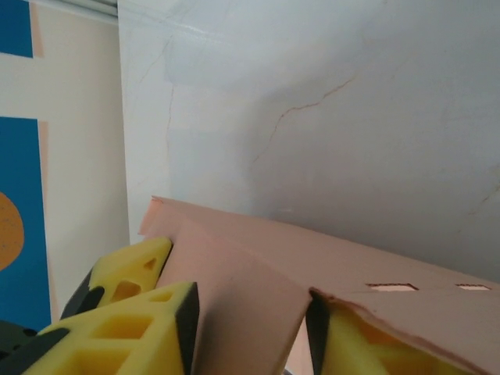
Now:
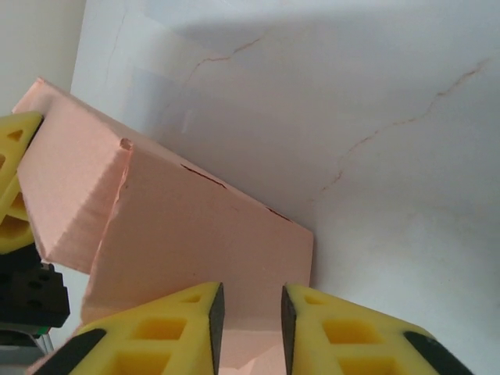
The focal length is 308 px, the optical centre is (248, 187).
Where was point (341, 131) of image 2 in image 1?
[488, 143]
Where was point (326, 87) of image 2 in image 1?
[452, 106]
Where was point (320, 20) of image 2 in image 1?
[422, 49]
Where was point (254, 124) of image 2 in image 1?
[373, 157]
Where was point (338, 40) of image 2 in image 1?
[452, 62]
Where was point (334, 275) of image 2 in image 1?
out of view
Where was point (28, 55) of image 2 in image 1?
[80, 148]
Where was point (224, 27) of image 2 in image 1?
[303, 77]
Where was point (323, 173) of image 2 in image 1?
[481, 185]
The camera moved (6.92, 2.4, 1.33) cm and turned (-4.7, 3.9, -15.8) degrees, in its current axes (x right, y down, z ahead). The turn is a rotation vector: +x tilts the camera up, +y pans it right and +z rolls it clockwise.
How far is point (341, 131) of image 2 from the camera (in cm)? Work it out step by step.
In image 1: (488, 143)
Lens distortion: small
Corrected for the turn = (488, 143) rotated by (4.7, -3.9, 15.8) degrees = (464, 182)
Parallax in x = 464 - 341 = 123 px
Pixels from centre = 464 - 248 = 216 px
Depth = (focal length · move right - pixels from centre · move ahead) / parallax = (308 · 6.92 - 216 · 1.33) / 123 = (2131.36 - 287.28) / 123 = 1844.08 / 123 = 15.0 cm
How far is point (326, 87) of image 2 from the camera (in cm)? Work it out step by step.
In image 1: (452, 106)
Lens distortion: small
Corrected for the turn = (452, 106) rotated by (4.7, -3.9, 15.8) degrees = (444, 138)
Parallax in x = 444 - 326 = 118 px
Pixels from centre = 444 - 248 = 196 px
Depth = (focal length · move right - pixels from centre · move ahead) / parallax = (308 · 6.92 - 196 · 1.33) / 118 = (2131.36 - 260.68) / 118 = 1870.68 / 118 = 15.9 cm
